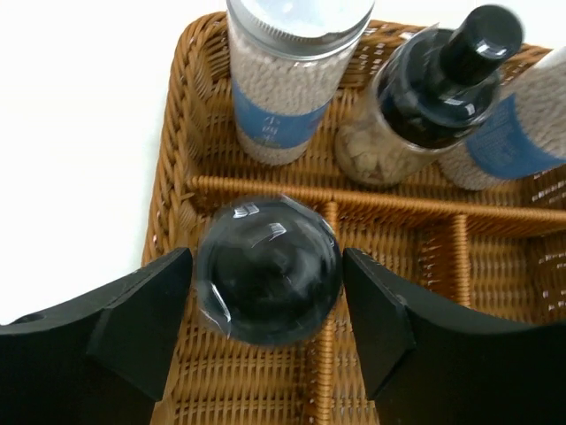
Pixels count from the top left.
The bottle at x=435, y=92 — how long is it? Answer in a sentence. I make the bottle at x=435, y=92 about 13.6 centimetres.
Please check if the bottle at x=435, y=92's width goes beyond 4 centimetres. Yes.
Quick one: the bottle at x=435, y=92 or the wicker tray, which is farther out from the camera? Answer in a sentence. The wicker tray is the more distant one.
